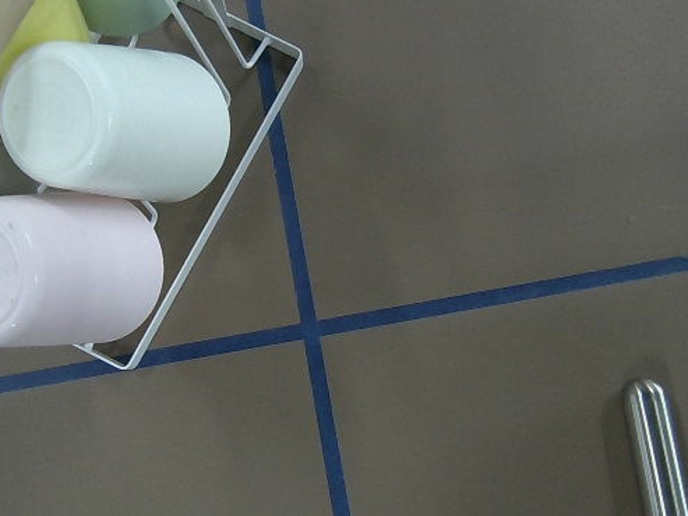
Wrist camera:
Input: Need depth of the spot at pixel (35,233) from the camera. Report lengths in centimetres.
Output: 24.3 cm.
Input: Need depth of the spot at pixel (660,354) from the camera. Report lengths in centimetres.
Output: 39.2 cm.
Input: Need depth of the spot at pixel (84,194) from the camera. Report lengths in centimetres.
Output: 28.7 cm.
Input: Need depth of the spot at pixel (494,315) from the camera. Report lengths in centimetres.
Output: 39.6 cm.
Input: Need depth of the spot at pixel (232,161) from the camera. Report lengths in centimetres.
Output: 41.1 cm.
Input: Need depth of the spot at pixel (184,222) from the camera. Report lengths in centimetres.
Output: 40.5 cm.
